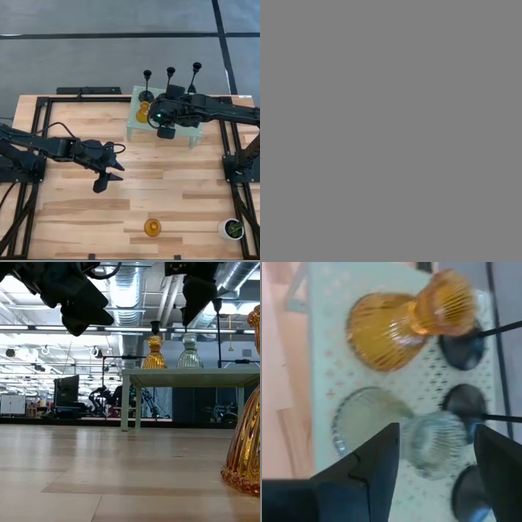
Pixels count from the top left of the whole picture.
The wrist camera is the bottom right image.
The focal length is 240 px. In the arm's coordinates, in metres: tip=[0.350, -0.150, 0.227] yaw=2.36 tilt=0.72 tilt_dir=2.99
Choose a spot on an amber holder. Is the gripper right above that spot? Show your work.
Amber holder: pixel (408, 320)
Where the gripper would land: (357, 420)
Gap right in the image ≈ 0.020 m
Gap up in the image ≈ 0.073 m
Image right, in the arm's axes = (cos(yaw), sin(yaw)) = (cos(2.36), sin(2.36)) = (-0.710, 0.704)
Image up, in the arm's axes = (-sin(yaw), cos(yaw)) = (-0.704, -0.710)
Move = gap right × image right + gap up × image up = 0.020 × (-0.710, 0.704) + 0.073 × (-0.704, -0.710) = (-0.066, -0.038) m
Target = tip + move = (0.350, -0.150) + (-0.066, -0.038) = (0.284, -0.188) m
Distance to move = √((-0.066)² + (-0.038)²) = 0.076 m
Lined up (within 0.02 m)? 0.076 ≥ 0.02, so no
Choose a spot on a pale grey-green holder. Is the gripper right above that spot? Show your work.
Pale grey-green holder: pixel (433, 445)
Where the gripper would land: (357, 420)
Gap right in the image ≈ 0.024 m
Gap up in the image ≈ -0.013 m
Image right, in the arm's axes = (cos(yaw), sin(yaw)) = (cos(2.36), sin(2.36)) = (-0.710, 0.704)
Image up, in the arm's axes = (-sin(yaw), cos(yaw)) = (-0.704, -0.710)
Move = gap right × image right + gap up × image up = 0.024 × (-0.710, 0.704) + (-0.013) × (-0.704, -0.710) = (-0.008, 0.026) m
Target = tip + move = (0.350, -0.150) + (-0.008, 0.026) = (0.342, -0.124) m
Distance to move = √((-0.008)² + 0.026²) = 0.027 m
Lined up (within 0.02 m)? 0.027 ≥ 0.02, so no
